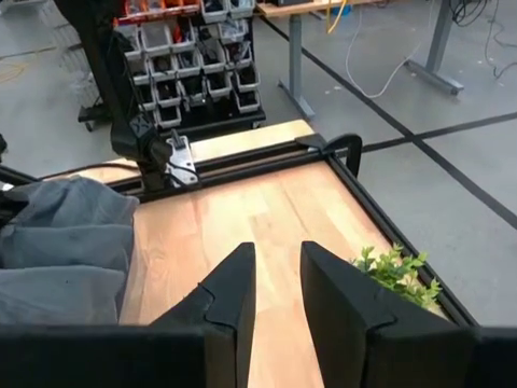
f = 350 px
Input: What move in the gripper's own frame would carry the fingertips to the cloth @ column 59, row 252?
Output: 213 mm to the left, 138 mm down, 242 mm forward
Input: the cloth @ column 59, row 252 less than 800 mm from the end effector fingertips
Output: Yes
